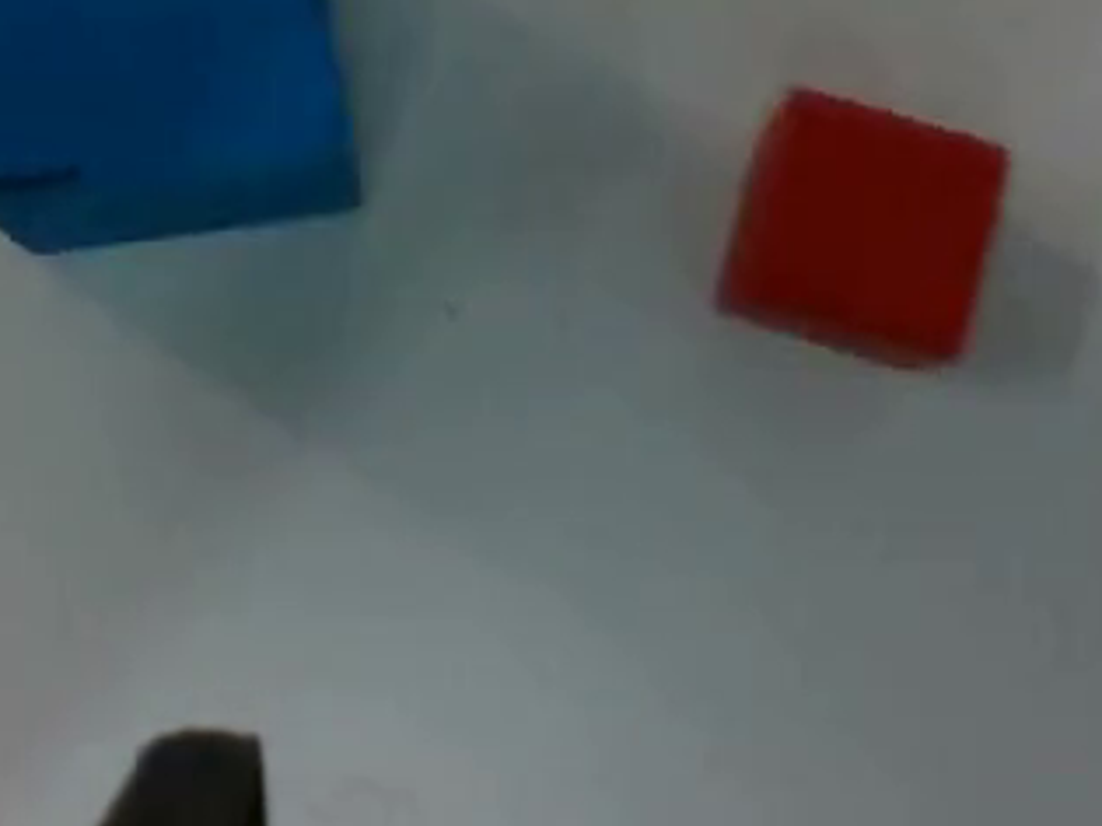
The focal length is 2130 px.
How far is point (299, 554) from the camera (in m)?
0.301
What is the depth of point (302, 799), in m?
0.296
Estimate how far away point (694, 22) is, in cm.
31.2
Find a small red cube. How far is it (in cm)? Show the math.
Location: (869, 208)
Edges: (747, 195), (982, 262)
Size in pixels = sqrt((982 - 747)^2 + (262 - 195)^2) = 244 px
Real size: about 3.2 cm
Depth = focal length * real size / size in pixels = 2130 * 3.2 / 244 = 27.9 cm
